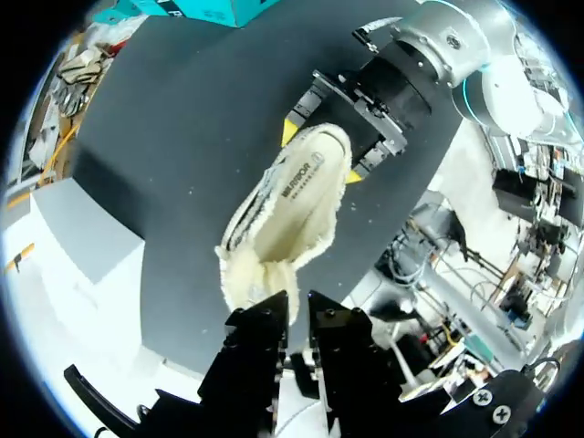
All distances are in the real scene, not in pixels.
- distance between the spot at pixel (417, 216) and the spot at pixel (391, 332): 125.1cm.
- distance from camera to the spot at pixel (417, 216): 88.5cm.
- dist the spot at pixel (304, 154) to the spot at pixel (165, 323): 44.3cm.
